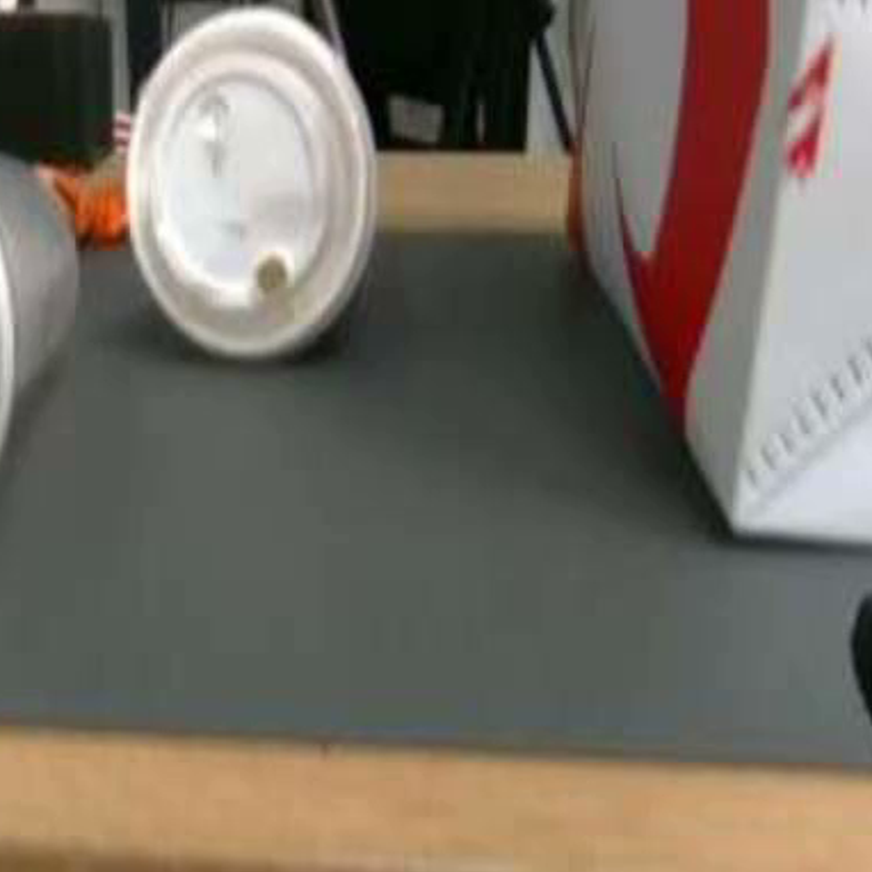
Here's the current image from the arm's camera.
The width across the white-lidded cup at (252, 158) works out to 9 cm.
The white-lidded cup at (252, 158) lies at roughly 38 cm from the camera.
